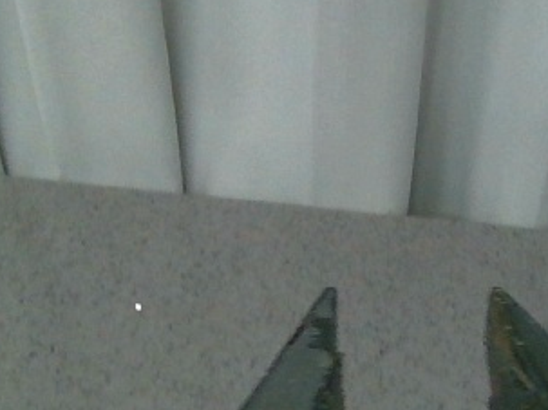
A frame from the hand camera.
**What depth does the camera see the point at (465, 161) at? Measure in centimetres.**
52.9

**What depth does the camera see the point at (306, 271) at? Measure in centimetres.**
48.7

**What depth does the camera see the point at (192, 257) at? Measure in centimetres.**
50.2

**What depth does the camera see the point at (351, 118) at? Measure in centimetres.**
49.2

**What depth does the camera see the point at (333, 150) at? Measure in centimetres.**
51.1

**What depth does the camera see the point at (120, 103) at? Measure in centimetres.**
51.3

